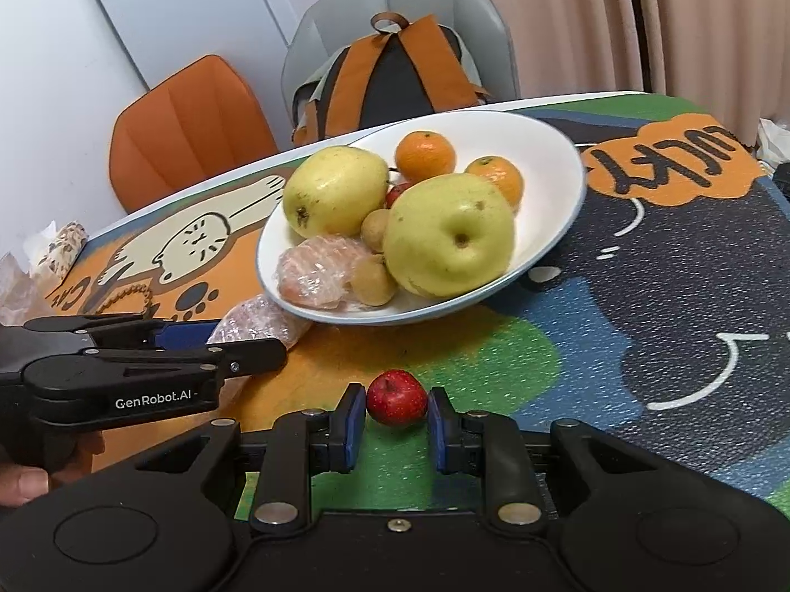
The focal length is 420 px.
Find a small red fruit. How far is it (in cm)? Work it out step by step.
Pixel: (397, 396)
Edges: (396, 427), (398, 369)
Size in the image = √((398 - 396)² + (427 - 369)²) = 58 px
True size ≈ 2.1 cm
Distance from the camera = focal length · true size / size in the image = 420 · 2.1 / 58 = 15.2 cm
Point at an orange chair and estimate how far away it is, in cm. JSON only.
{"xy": [186, 122], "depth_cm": 95.6}
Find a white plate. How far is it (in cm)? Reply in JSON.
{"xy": [548, 161], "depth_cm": 23.5}
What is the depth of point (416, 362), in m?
0.207
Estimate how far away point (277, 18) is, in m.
0.846
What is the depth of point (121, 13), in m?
0.790
